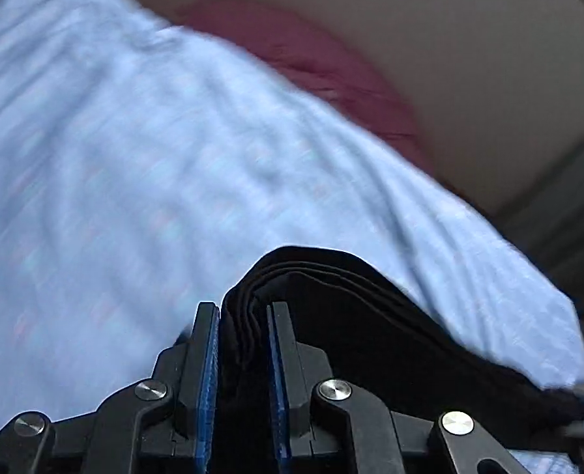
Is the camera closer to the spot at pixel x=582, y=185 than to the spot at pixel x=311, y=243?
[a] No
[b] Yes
[a]
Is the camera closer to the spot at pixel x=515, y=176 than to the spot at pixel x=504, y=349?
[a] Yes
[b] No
[b]
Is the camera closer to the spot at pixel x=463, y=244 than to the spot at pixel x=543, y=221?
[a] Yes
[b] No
[a]
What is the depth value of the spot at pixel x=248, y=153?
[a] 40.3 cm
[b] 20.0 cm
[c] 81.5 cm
[a]
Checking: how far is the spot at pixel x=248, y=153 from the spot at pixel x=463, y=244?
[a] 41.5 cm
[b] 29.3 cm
[b]
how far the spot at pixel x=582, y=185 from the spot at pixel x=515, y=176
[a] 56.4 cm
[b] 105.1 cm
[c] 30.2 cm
[c]
